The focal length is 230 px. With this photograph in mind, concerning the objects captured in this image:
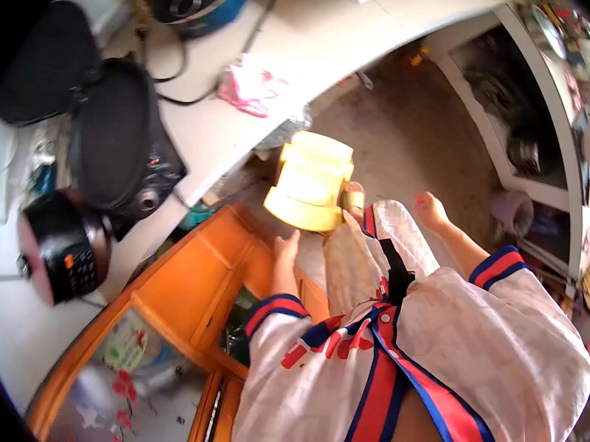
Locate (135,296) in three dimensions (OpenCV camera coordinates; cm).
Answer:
(-33.9, 15.3, 37.0)

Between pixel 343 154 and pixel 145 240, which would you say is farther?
pixel 343 154

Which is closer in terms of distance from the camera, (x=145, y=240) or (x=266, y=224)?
(x=145, y=240)

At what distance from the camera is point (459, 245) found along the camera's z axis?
350 mm

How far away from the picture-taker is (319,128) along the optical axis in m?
1.107

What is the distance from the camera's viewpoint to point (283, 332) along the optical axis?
12.98 inches

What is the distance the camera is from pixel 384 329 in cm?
28.7

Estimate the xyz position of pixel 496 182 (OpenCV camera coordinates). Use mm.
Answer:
(1350, -283, 1061)

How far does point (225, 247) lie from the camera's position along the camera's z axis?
78.5 centimetres

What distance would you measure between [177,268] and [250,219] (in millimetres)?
591

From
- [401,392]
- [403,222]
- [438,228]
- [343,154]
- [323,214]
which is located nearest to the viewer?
[401,392]

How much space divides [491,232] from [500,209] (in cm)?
25.9

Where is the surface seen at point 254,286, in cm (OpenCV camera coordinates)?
(-14.5, 22.8, 77.0)

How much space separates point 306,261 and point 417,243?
795 millimetres

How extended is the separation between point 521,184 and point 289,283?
5.193 ft

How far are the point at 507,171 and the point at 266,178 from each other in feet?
4.938

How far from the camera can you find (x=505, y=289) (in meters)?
0.208

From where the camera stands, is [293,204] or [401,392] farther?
[293,204]

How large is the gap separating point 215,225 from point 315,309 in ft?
1.830

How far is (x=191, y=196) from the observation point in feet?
1.480

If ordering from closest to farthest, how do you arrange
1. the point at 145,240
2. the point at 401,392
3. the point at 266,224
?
1. the point at 401,392
2. the point at 145,240
3. the point at 266,224

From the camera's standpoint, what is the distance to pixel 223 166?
448 millimetres

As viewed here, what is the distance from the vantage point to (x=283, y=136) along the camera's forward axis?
91.4 centimetres
